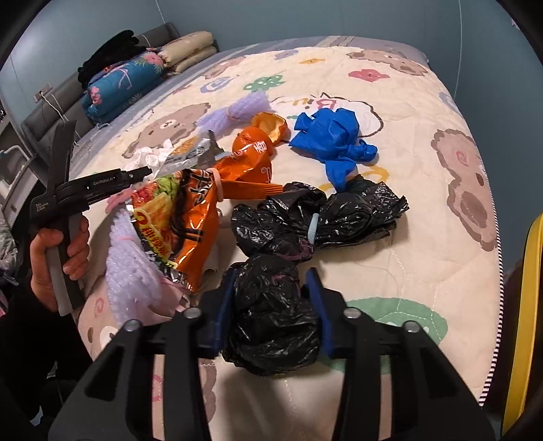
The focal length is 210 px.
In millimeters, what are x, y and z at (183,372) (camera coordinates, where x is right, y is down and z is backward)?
(-26, 45, -45)

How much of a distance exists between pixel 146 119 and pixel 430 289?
2.396 feet

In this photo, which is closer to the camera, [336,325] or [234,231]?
[336,325]

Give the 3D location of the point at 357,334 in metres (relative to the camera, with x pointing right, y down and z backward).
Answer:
(0.031, 0.041, -0.062)

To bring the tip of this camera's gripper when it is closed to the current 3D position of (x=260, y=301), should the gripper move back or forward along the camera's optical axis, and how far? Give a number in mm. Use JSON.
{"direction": "back", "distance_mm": 38}

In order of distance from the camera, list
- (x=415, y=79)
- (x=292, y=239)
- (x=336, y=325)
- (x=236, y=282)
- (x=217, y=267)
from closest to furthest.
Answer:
1. (x=336, y=325)
2. (x=236, y=282)
3. (x=292, y=239)
4. (x=217, y=267)
5. (x=415, y=79)

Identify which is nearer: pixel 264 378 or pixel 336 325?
pixel 336 325

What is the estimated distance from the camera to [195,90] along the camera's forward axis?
0.510m

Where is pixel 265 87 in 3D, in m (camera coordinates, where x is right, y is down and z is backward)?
(-0.016, -0.279, -0.374)

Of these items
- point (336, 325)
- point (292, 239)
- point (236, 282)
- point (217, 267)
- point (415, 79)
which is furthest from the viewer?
point (415, 79)

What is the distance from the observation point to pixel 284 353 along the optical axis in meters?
0.079

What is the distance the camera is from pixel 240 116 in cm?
27.7

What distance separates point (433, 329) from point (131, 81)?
167.8 centimetres

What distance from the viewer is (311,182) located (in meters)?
0.193

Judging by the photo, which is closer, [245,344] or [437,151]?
[245,344]

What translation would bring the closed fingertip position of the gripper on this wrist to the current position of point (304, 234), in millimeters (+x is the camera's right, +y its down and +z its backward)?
(19, -27, -2)

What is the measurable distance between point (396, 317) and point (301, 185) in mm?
120

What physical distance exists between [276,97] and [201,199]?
0.282 m

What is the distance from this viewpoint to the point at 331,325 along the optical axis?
0.233ft

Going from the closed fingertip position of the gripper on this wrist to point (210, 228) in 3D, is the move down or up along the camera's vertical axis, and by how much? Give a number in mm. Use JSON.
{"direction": "up", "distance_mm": 30}

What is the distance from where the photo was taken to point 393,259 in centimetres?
12.7

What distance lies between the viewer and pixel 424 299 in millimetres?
104

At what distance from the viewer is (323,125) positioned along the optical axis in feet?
0.671

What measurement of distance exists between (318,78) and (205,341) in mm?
452

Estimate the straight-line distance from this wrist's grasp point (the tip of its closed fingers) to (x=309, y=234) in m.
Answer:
0.035

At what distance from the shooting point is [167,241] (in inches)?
5.10

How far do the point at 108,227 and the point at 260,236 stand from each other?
26.2 cm
